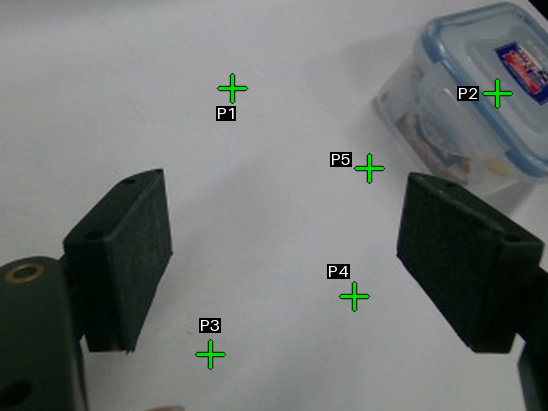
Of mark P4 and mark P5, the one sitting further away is mark P5.
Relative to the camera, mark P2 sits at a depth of 18 centimetres.
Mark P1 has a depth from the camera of 18 centimetres.
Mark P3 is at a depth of 13 centimetres.
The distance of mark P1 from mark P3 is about 12 centimetres.
